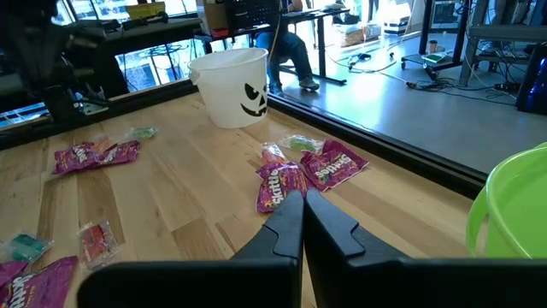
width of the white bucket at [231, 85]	12.0 cm
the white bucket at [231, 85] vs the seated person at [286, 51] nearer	The white bucket
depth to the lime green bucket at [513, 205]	16.7 cm
